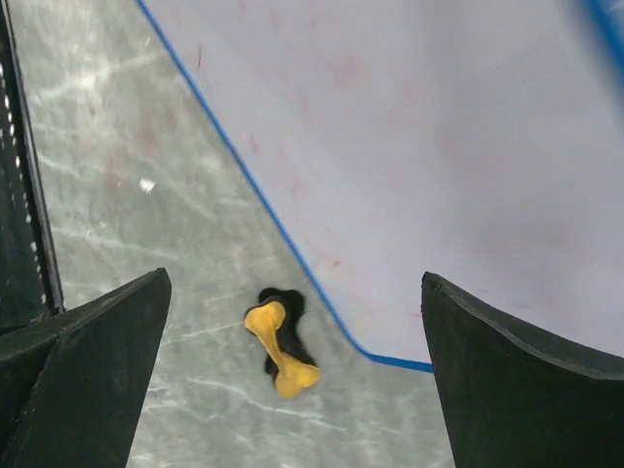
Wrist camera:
Q: For this image, determine the depth of point (58, 444). [inches]
A: Approx. 3.3 in.
Q: For this image, determine the depth of point (248, 281). [inches]
A: Approx. 12.8 in.
Q: For this image, determine the depth of point (373, 373). [inches]
A: Approx. 13.5 in.
Q: For this image, determine the depth of point (557, 367). [inches]
A: Approx. 2.8 in.
Q: For this image, determine the depth of point (53, 382). [inches]
A: Approx. 3.2 in.
